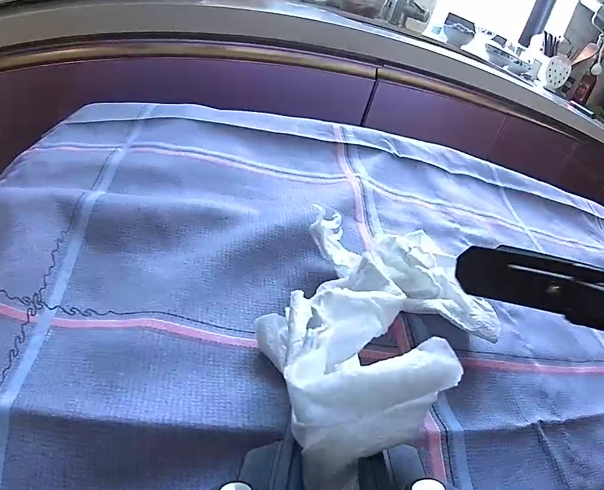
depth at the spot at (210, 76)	52 centimetres
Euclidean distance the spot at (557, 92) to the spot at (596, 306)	173 centimetres
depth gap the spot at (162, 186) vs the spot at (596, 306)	13 centimetres
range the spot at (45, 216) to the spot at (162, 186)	7 centimetres
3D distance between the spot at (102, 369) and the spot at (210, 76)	48 centimetres
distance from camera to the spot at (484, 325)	17 centimetres
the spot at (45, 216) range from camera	18 centimetres
